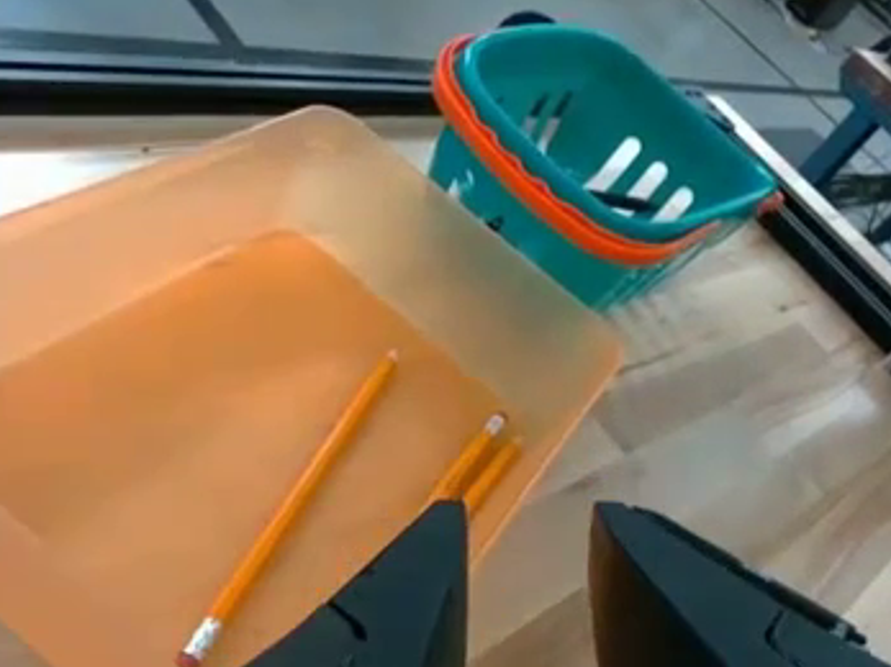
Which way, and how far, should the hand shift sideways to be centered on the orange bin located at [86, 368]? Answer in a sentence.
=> My estimate is 6.1 in left.
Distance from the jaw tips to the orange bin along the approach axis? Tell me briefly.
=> 8.1 in more.
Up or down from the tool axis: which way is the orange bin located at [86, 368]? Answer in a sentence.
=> Shift down.
